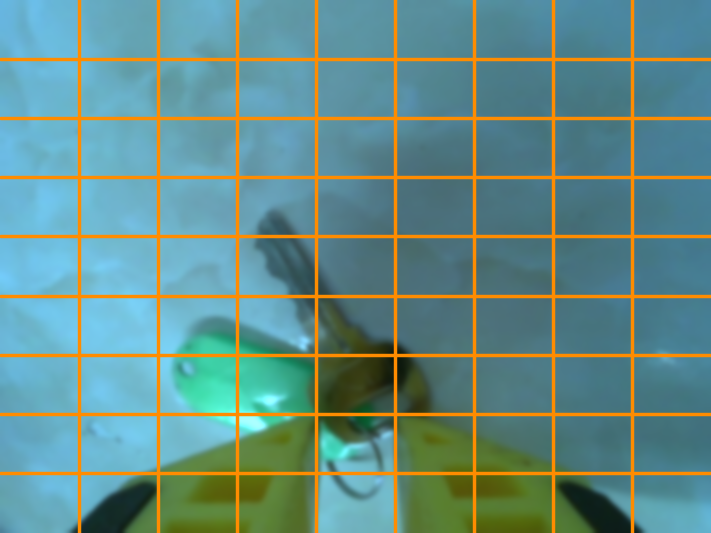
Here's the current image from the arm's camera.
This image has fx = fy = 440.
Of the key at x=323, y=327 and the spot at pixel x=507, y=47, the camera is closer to the spot at pixel x=507, y=47.
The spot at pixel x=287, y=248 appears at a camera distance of 9 cm.
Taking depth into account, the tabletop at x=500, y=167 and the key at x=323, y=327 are 5 cm apart.
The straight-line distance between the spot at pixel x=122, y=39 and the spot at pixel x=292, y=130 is 4 cm.
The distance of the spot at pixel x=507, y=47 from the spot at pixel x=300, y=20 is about 4 cm.
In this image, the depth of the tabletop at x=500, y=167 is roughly 7 cm.
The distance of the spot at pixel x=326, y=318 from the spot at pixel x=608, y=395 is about 6 cm.
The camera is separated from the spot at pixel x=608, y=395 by 8 cm.
